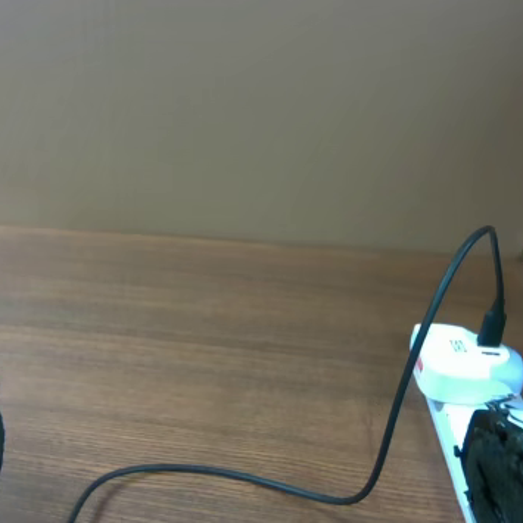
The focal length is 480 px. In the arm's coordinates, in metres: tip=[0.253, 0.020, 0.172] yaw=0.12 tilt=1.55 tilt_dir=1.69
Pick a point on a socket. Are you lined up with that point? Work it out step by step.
Socket: pixel (460, 367)
Spot straight below the gripper: below the picture
Gap right in the picture ≈ 0.159 m
Gap up in the picture ≈ 0.190 m
Picture right, in the arm's axes = (cos(yaw), sin(yaw)) = (cos(0.12), sin(0.12)) = (0.993, 0.120)
Picture up, in the arm's axes = (-sin(yaw), cos(yaw)) = (-0.120, 0.993)
Move = gap right × picture right + gap up × picture up = 0.159 × (0.993, 0.120) + 0.190 × (-0.120, 0.993) = (0.135, 0.208) m
New position = tip + move = (0.253, 0.020) + (0.135, 0.208) = (0.388, 0.228) m
Length of the move = √(0.135² + 0.208²) = 0.248 m
Lined up (within 0.02 m)? 0.248 ≥ 0.02, so no
